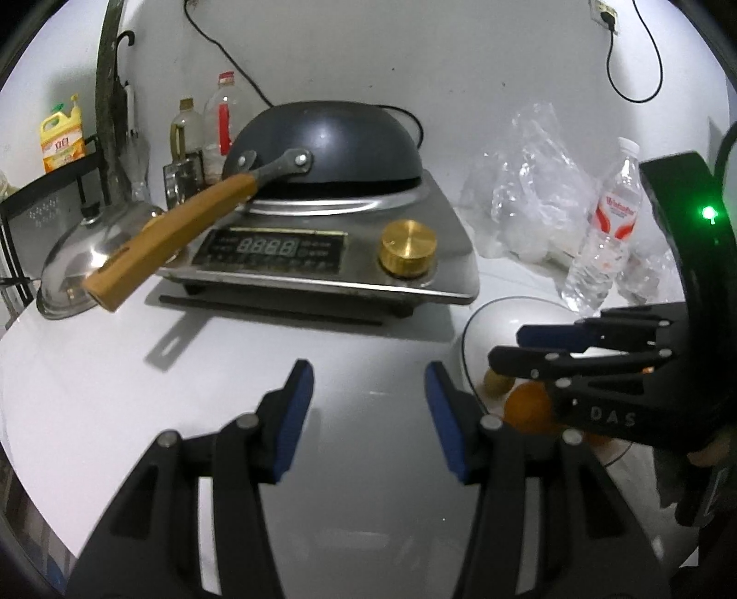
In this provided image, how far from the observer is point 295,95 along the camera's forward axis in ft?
1.562

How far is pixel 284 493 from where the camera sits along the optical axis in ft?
0.428

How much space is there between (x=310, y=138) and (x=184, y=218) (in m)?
0.175

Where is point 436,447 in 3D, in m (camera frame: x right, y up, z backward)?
(0.046, -0.098, -0.161)

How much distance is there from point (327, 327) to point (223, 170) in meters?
0.263

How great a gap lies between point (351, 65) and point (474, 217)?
0.399 m

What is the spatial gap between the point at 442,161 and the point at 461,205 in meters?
0.105

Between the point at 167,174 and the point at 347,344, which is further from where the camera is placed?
the point at 167,174

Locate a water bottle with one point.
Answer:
(608, 230)

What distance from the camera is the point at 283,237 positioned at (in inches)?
8.68

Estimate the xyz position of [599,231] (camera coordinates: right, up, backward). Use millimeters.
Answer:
(264, 75, -233)

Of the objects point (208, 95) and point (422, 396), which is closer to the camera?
point (422, 396)

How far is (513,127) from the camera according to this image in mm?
321

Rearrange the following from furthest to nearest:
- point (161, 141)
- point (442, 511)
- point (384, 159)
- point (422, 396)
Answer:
point (161, 141) > point (384, 159) > point (422, 396) > point (442, 511)

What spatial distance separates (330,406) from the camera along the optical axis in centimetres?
18.5

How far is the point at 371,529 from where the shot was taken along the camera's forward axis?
4.59 inches

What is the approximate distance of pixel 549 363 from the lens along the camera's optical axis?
0.374ft

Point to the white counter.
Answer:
[115, 368]

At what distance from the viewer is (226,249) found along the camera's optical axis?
0.213m
